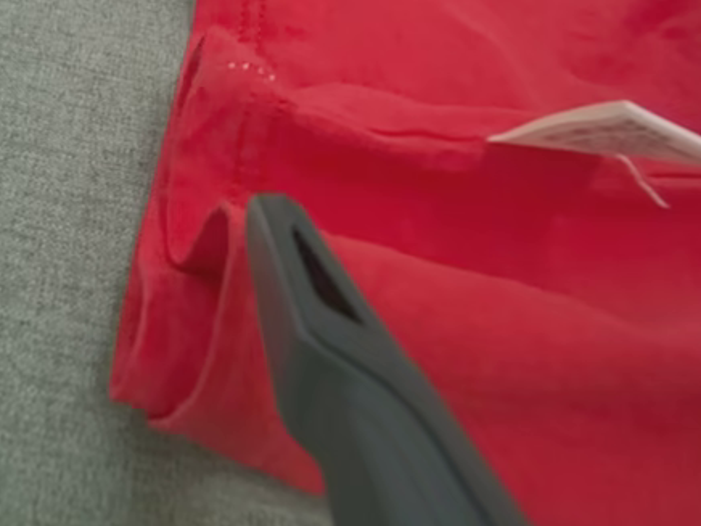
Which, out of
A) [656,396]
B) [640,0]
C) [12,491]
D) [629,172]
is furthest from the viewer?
[640,0]

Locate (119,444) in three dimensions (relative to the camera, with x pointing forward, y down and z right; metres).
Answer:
(0.123, 0.030, -0.036)

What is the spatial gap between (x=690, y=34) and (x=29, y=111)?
0.210 metres

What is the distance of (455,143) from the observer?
166mm

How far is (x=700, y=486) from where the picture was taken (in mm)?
160

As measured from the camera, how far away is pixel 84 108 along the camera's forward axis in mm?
159

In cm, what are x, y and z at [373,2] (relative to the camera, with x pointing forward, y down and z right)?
(21.1, -6.9, 0.6)

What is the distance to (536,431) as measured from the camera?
14.8 cm

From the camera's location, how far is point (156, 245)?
0.135 m

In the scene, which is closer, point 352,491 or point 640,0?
point 352,491

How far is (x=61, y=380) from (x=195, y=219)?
3.8cm

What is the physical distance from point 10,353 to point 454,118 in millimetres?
101

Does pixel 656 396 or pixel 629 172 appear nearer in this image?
pixel 656 396

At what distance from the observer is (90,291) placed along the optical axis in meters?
0.135

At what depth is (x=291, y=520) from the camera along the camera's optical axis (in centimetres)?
13.1

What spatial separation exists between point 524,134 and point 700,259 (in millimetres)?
55

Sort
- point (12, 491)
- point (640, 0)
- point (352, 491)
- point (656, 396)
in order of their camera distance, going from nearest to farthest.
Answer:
point (352, 491) < point (12, 491) < point (656, 396) < point (640, 0)

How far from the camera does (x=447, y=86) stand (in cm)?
20.2

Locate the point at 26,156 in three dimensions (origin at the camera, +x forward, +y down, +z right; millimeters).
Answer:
(145, -21, -63)

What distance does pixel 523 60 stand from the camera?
0.226 meters

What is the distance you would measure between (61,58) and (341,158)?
67 millimetres

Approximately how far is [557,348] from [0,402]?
92 mm
